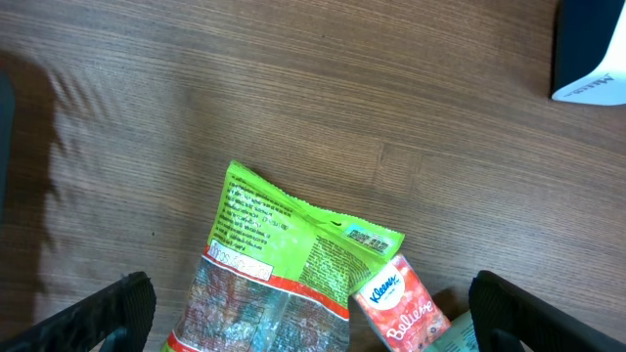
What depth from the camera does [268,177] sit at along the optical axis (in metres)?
0.261

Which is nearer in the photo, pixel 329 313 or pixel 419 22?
pixel 329 313

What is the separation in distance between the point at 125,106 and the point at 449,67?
277 mm

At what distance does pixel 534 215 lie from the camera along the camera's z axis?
29.9 cm

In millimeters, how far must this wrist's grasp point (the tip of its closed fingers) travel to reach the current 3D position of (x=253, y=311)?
155

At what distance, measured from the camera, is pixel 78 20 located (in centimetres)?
24.1

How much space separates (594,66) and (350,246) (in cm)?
24.4

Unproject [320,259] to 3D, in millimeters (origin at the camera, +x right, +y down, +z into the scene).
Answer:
(4, 58, 222)

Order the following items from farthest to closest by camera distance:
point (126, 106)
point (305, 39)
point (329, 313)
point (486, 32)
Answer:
1. point (486, 32)
2. point (305, 39)
3. point (126, 106)
4. point (329, 313)

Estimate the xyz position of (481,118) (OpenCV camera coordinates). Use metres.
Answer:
(0.155, -0.054, 0.292)

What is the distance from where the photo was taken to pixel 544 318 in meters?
0.067

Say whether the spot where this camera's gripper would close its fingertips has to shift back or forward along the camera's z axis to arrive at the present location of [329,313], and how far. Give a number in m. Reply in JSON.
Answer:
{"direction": "forward", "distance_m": 0.129}

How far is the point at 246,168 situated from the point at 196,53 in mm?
106

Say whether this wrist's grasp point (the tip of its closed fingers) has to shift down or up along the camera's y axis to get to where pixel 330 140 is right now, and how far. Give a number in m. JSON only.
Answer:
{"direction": "up", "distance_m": 0.064}

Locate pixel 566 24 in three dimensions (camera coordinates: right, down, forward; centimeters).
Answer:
(23.4, -14.0, 29.0)

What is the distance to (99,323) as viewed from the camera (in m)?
0.072

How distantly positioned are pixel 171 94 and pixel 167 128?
0.090ft

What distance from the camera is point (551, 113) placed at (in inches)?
11.96

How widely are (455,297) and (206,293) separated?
0.214m

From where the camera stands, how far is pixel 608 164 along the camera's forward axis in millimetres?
313

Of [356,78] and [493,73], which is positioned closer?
[356,78]

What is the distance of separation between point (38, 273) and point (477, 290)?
0.291 meters

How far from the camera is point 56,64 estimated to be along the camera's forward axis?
23.8 cm

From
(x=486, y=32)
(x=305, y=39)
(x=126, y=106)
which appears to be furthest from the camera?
(x=486, y=32)

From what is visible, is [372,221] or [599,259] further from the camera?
[599,259]

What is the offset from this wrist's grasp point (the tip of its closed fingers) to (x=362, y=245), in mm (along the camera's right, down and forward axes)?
(37, 19, 144)

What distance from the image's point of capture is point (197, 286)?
234 mm
